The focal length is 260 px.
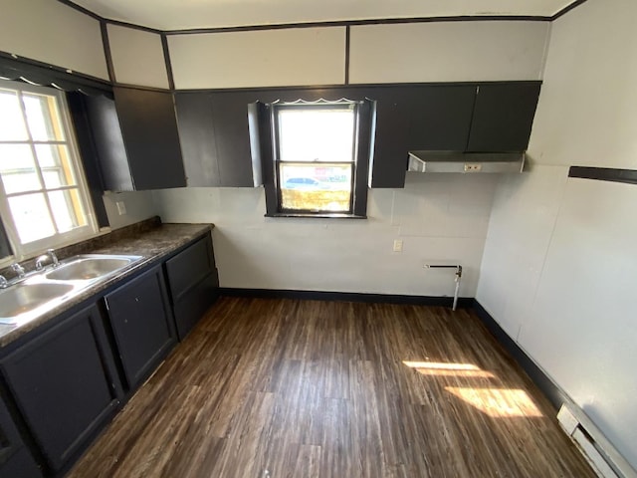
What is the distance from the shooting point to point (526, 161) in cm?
205

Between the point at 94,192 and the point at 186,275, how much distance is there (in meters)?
0.98

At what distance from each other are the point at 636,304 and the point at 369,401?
1542mm

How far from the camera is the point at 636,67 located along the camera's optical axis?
52.2 inches

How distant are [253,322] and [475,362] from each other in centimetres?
202

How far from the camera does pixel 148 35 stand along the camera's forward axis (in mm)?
2076

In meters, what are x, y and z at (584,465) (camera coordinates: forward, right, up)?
(1.43, 1.46, -1.24)

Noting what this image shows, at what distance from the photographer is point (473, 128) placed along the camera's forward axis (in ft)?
6.79

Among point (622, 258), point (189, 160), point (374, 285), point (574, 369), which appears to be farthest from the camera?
point (374, 285)

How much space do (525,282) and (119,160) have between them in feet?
11.0

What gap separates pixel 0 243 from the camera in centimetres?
159

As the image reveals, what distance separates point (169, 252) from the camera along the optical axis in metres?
2.12

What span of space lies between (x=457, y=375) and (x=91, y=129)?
344cm

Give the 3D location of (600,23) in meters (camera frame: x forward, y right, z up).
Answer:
(1.51, 1.63, 1.25)

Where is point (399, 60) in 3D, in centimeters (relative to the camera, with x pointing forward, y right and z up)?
(203, 63, 139)

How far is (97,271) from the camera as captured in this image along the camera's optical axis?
1986 millimetres

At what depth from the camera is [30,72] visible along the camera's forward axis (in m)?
1.51

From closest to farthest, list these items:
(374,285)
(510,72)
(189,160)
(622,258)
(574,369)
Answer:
(622,258) < (574,369) < (510,72) < (189,160) < (374,285)

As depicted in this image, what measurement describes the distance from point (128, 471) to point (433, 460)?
1666mm

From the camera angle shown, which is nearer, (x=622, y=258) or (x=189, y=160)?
(x=622, y=258)

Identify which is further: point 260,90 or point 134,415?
point 260,90

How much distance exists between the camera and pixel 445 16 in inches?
75.9

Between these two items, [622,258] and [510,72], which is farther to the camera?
[510,72]
